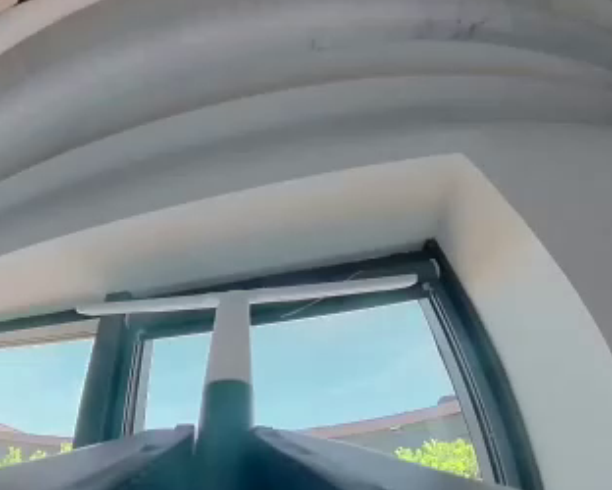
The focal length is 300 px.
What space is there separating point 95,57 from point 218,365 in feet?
2.423

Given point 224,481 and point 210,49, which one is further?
point 210,49

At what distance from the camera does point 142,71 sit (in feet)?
1.831

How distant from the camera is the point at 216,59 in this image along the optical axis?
59.7cm

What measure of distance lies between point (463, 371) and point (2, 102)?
50.15 inches

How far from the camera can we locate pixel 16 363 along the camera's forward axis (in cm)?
67.5

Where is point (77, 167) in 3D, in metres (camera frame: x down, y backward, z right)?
(-0.217, -0.594, -0.556)

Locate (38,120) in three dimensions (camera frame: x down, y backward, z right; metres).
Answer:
(-0.347, -0.528, -0.640)

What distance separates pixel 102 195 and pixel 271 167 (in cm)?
40.1

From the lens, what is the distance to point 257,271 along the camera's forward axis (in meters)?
0.785

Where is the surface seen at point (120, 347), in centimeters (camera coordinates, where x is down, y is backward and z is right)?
(25.6, -60.9, -45.6)

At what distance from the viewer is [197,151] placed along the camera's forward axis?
0.628m

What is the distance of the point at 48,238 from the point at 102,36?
492mm

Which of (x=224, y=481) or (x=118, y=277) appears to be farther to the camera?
(x=118, y=277)

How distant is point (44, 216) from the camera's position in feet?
1.847

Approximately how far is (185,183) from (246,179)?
133mm

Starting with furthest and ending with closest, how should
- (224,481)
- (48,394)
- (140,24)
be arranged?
(48,394), (140,24), (224,481)

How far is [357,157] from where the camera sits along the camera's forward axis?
626 mm

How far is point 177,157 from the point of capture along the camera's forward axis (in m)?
0.621

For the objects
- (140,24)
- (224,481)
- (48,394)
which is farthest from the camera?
(48,394)

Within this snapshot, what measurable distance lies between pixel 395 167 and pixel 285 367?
56.8 cm

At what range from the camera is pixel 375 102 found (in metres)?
0.679
